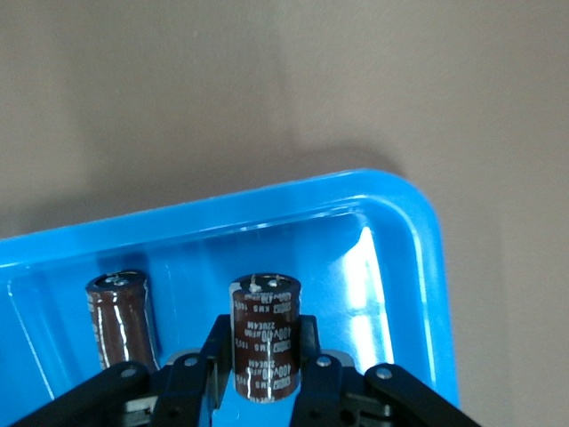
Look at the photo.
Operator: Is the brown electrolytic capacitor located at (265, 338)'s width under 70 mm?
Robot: yes
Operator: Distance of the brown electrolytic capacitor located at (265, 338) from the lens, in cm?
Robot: 13.6 cm
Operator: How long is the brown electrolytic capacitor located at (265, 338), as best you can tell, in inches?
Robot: 2.1 in
